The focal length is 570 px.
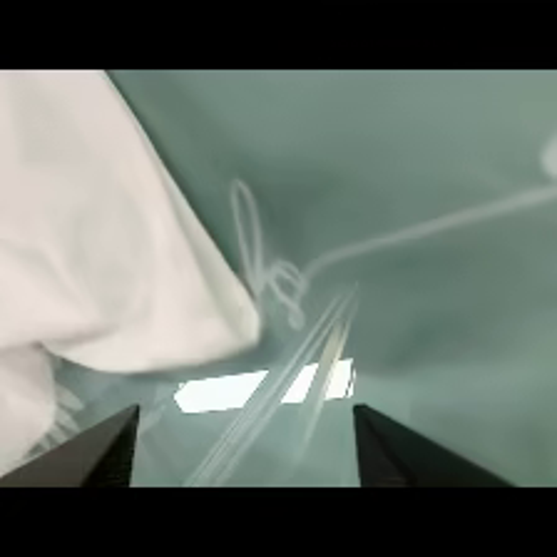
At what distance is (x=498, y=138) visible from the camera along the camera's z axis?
0.124 metres

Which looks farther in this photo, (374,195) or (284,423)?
(284,423)

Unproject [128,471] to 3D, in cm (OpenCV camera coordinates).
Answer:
(-3.6, 5.1, 18.1)

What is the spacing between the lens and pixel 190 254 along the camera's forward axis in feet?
0.605

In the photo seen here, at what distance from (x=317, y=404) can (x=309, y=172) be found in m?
0.085

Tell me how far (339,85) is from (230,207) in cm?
4.9

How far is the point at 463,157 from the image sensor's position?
0.129 m

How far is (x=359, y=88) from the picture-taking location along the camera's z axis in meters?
0.133

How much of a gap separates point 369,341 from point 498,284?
0.139 feet

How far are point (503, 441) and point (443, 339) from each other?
38 millimetres

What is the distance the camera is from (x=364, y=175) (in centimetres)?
14.3

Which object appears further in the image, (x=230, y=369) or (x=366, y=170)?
(x=230, y=369)

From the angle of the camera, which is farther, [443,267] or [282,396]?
[282,396]

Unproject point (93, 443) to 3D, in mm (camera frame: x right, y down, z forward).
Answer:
(-41, 37, 156)

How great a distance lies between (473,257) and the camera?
142 mm

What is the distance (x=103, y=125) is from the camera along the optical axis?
0.173 meters

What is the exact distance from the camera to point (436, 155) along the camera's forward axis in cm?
13.2

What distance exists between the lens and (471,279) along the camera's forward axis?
0.479 feet

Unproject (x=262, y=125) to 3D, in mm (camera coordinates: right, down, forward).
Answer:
(5, -49, 150)

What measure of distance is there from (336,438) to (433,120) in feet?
0.383

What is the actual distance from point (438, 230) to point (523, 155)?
0.083 feet
